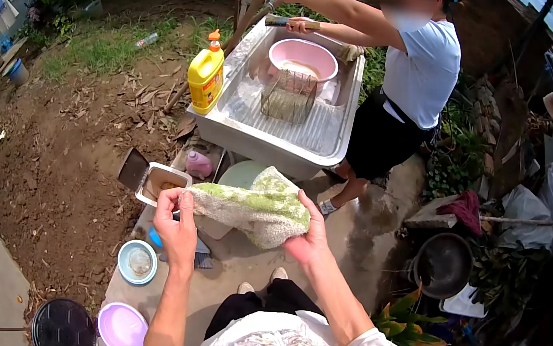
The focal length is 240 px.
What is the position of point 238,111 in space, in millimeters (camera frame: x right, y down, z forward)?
(-146, -244, 900)

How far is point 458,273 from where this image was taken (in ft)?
3.551

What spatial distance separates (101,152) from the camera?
1476 mm

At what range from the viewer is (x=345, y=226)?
5.212ft

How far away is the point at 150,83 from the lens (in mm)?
1845

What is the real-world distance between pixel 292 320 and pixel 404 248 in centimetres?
156.4

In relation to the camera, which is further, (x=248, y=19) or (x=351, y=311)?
(x=248, y=19)

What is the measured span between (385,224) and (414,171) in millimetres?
631

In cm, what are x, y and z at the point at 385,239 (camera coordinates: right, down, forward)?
(82.2, 46.9, 156.1)

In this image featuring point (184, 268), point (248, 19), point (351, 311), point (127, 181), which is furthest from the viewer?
point (127, 181)

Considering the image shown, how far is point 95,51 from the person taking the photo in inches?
73.94

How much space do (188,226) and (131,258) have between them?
1245 mm

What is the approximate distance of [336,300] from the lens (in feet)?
1.139

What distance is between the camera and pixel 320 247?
0.376 meters

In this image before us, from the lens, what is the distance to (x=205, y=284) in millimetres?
1303

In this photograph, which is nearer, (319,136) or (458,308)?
(319,136)

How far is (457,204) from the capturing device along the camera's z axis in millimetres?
1187

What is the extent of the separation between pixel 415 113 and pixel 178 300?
2.839ft

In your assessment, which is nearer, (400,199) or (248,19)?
(248,19)

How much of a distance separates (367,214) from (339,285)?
1.397 meters

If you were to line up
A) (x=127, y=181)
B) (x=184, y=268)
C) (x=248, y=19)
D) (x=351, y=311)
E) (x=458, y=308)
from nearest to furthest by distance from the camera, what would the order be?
(x=184, y=268), (x=351, y=311), (x=248, y=19), (x=127, y=181), (x=458, y=308)

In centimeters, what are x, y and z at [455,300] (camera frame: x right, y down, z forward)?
(126.4, 81.0, 107.6)

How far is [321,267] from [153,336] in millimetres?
308
